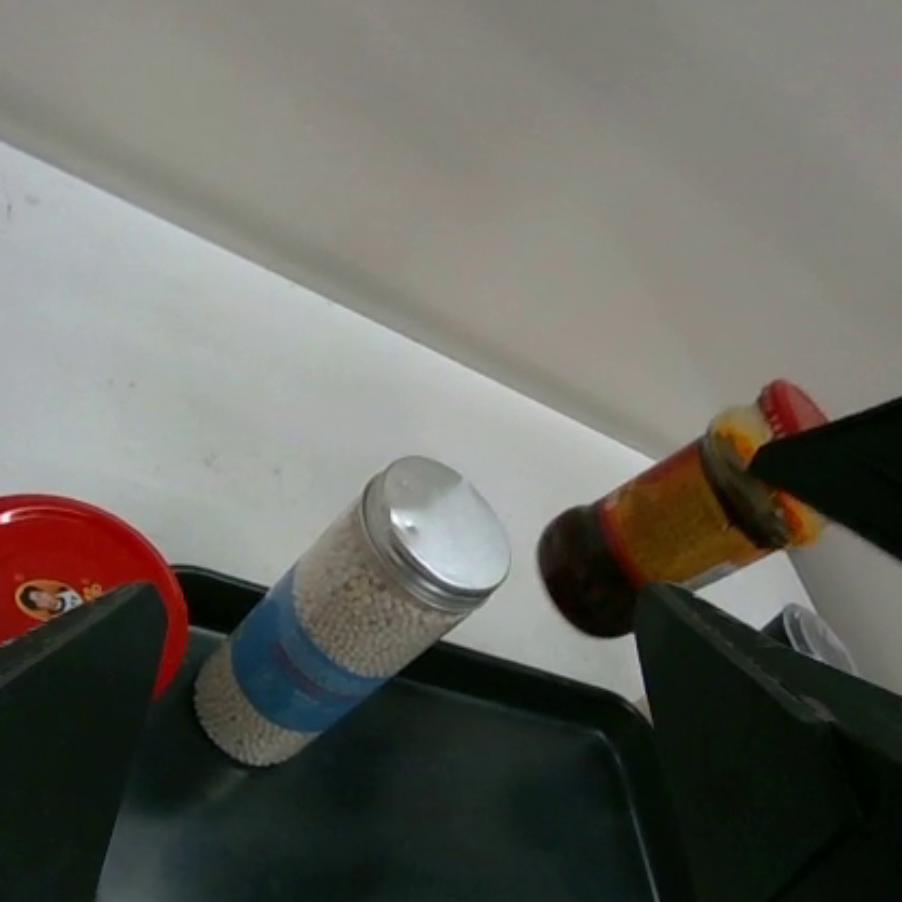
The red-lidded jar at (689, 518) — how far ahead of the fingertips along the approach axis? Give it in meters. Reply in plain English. Moving straight along its axis, the tool tip reaches the level of the red-lidded jar at (689, 518) after 0.139 m.
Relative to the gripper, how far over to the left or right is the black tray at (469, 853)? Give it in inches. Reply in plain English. The lateral offset of the black tray at (469, 853) from the gripper fingertips is 1.1 in to the right.
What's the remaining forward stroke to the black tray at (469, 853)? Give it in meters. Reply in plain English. Depth-wise, along the approach, the black tray at (469, 853) lies in front of the fingers by 0.048 m.
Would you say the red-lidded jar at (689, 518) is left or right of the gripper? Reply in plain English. Compared with the jaws, the red-lidded jar at (689, 518) is off to the right.
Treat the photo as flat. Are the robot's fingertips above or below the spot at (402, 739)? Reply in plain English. The robot's fingertips appear above the spot at (402, 739) in the photo.
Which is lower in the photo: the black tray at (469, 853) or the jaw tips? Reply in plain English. The black tray at (469, 853) is lower in the photo.
